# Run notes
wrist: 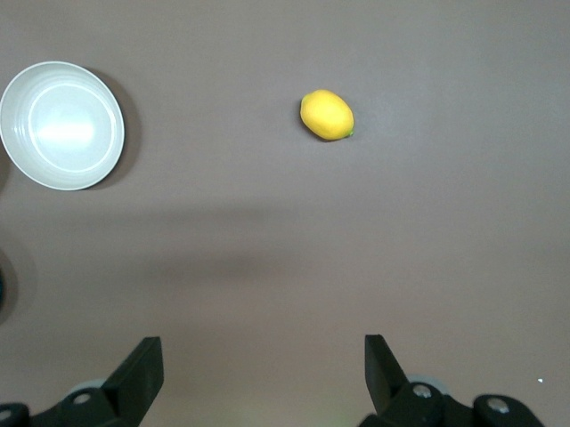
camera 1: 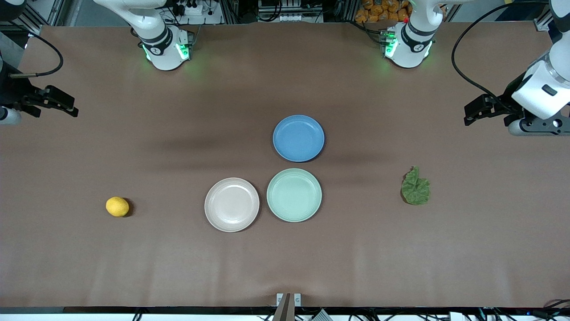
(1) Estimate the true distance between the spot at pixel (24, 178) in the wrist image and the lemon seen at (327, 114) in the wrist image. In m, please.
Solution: 0.52
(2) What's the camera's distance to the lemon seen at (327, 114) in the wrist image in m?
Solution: 0.51
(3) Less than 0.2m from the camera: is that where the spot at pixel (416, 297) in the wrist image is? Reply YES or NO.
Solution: NO
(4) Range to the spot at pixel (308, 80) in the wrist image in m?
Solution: 0.54
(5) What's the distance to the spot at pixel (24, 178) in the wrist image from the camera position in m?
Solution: 0.58
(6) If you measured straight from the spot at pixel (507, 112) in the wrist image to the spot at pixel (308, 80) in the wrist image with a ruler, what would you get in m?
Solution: 0.32
